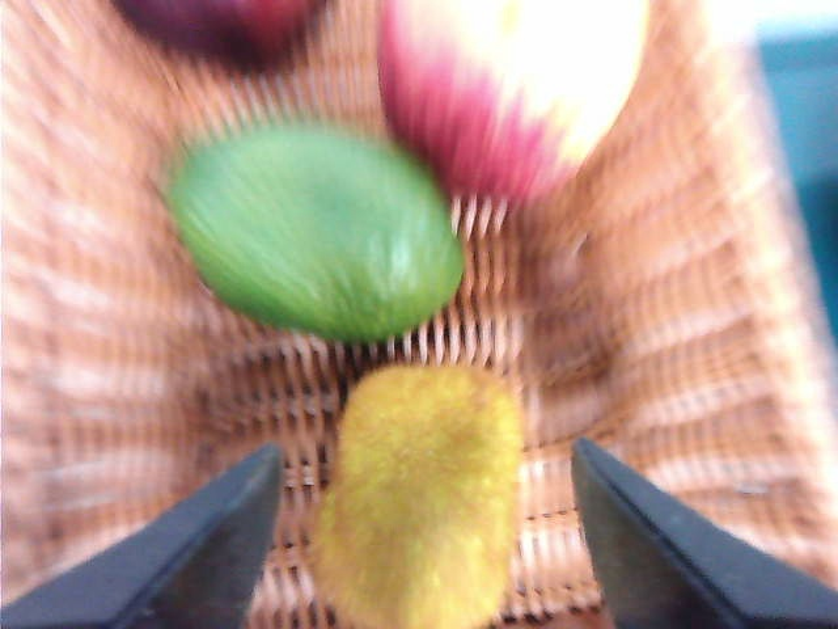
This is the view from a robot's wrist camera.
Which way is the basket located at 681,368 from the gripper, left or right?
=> right
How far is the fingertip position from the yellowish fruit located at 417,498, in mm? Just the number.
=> 22
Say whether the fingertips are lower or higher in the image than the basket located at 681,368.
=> lower
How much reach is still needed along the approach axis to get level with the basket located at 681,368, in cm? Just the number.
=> 5
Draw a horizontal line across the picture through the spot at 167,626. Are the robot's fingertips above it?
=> yes
